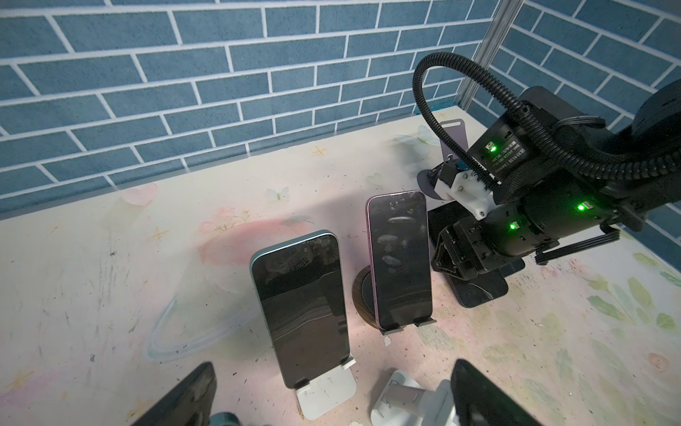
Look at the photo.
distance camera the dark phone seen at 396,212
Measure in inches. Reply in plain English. It's roughly 10.2 inches from the lens.
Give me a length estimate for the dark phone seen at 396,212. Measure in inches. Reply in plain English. Probably 5.7 inches.
